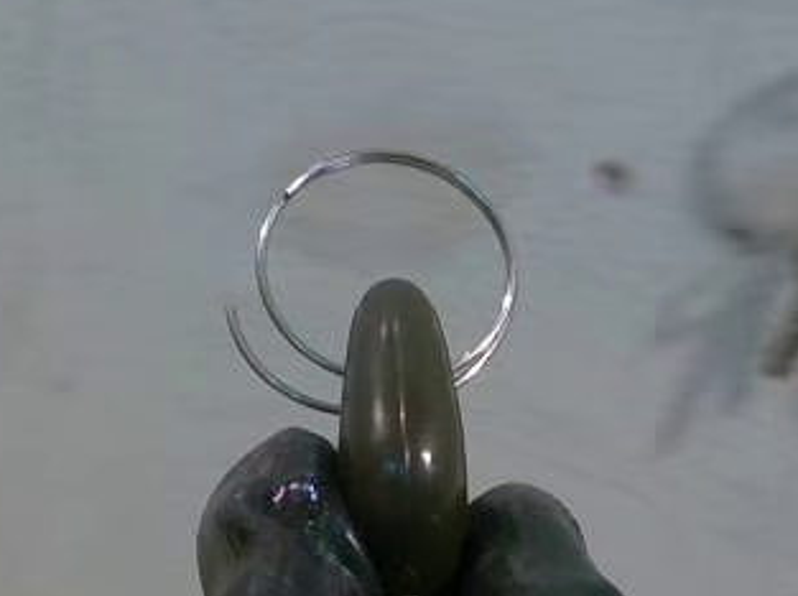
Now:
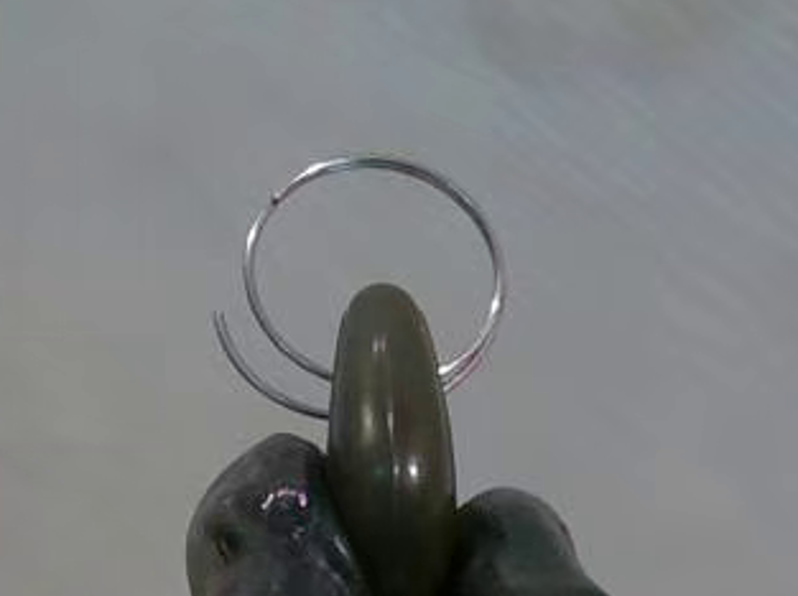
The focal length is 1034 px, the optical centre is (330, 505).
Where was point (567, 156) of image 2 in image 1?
hidden
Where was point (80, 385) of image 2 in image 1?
out of view
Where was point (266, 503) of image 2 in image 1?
on the gripper
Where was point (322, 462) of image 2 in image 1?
on the gripper
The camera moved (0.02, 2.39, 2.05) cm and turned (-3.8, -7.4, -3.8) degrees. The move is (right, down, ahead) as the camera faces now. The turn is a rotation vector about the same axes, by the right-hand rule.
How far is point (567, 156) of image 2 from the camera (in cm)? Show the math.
In image 1: hidden, so can't triangulate
Estimated depth ~ 26.8 cm
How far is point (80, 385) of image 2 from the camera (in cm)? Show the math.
In image 1: out of view, so can't triangulate
Estimated depth ~ 42.2 cm
